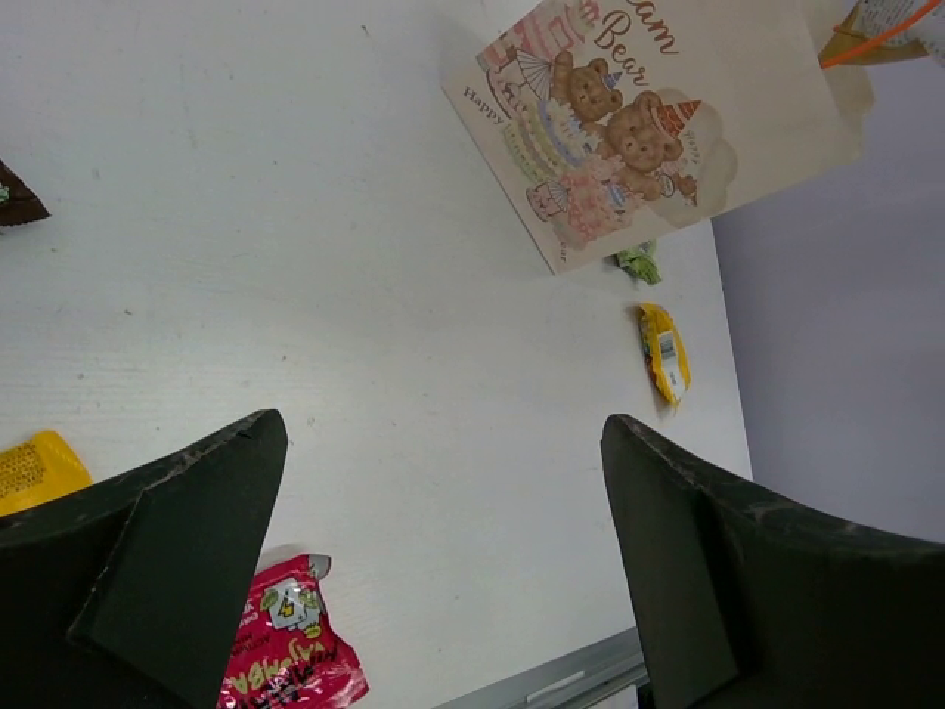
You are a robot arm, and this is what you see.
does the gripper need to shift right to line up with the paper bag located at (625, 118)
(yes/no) Yes.
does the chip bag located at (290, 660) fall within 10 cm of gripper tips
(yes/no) No.
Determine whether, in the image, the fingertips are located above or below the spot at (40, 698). Above.
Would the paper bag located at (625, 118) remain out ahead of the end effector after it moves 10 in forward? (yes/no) Yes.
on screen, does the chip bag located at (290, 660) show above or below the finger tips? Below.
